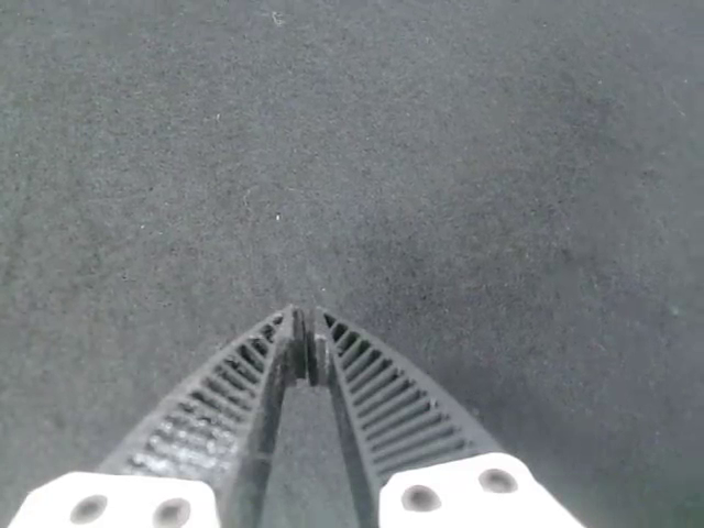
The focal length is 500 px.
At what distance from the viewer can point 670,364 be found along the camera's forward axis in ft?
0.518

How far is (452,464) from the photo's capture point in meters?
0.081

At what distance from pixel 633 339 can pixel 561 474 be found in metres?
0.049

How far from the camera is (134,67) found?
19.9cm

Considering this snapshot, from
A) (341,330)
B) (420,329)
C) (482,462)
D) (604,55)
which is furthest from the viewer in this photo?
(604,55)

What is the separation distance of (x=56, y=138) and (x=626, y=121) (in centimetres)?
21.2

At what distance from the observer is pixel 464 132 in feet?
0.604

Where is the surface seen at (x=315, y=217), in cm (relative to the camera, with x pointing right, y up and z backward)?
(-1.1, 1.4, -17.7)

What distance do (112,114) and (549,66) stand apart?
0.168 meters

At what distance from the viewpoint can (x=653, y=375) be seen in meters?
0.157

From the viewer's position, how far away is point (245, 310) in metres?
0.169

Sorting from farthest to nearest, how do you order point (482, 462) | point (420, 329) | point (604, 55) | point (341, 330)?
point (604, 55) → point (420, 329) → point (341, 330) → point (482, 462)

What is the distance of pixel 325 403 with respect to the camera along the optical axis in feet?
0.521

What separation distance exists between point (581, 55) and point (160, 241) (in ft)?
0.562

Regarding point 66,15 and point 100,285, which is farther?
point 66,15

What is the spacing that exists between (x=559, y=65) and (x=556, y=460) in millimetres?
141

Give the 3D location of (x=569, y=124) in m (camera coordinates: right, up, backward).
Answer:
(0.081, 0.048, -0.183)

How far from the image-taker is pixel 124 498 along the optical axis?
7.4cm

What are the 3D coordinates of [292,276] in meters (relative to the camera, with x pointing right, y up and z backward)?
(-0.018, -0.007, -0.172)

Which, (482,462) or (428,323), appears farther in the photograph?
(428,323)

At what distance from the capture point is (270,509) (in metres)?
0.152

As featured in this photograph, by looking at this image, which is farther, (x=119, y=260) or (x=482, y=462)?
(x=119, y=260)

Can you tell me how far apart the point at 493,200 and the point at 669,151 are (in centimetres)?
6.6
